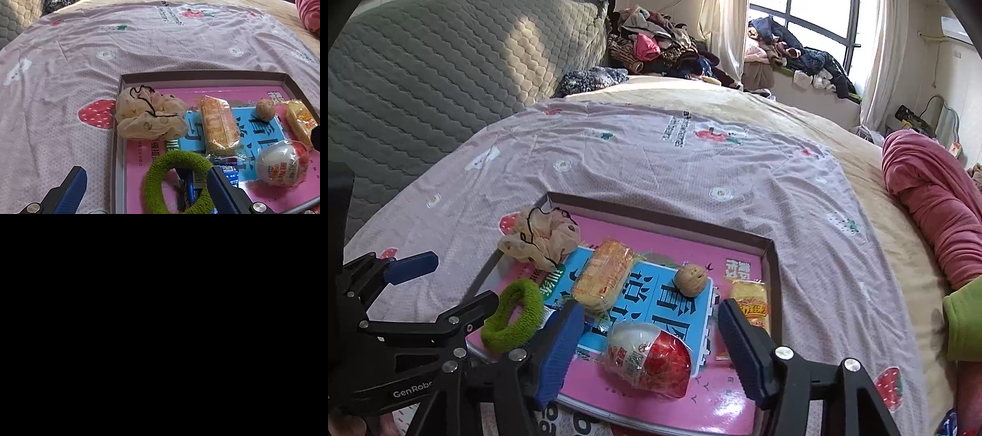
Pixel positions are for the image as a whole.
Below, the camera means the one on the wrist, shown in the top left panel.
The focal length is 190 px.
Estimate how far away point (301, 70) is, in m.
0.33
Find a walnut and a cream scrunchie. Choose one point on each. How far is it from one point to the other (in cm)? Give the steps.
Walnut: at (265, 109), depth ≈ 23.1 cm
Cream scrunchie: at (148, 118), depth ≈ 18.5 cm
Gap in the image plane ≈ 16.5 cm
Depth gap = 23.1 - 18.5 = 4.6 cm
Straight-line distance = √(gap in the image plane² + depth gap²) = √(16.5² + 4.6²) = 17.1 cm
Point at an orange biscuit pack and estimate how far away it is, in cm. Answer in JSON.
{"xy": [219, 126], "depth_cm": 21.1}
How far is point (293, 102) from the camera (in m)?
0.23
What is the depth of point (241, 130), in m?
0.24
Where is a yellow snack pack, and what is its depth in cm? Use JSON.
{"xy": [300, 123], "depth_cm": 21.0}
